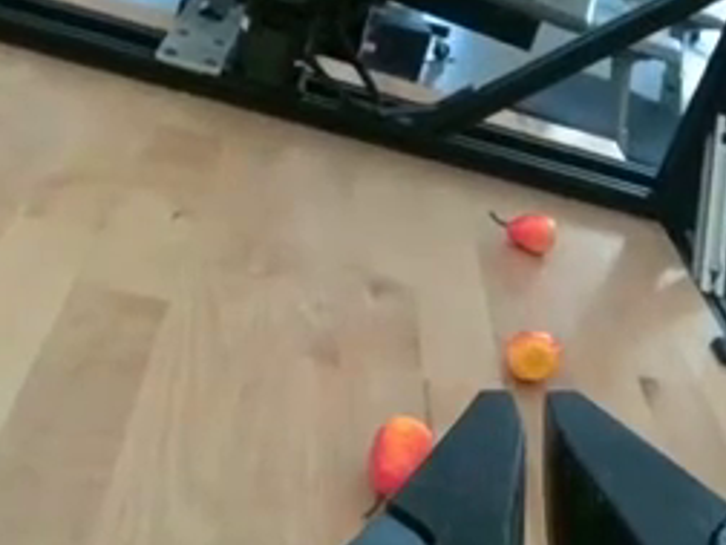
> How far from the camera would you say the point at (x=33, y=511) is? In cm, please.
36.4 cm
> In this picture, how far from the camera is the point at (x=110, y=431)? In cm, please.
41.0 cm
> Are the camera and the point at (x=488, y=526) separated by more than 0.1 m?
No
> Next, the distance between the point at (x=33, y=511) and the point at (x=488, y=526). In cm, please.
32.9 cm
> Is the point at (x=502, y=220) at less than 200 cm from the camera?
Yes
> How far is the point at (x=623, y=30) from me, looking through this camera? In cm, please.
71.4 cm
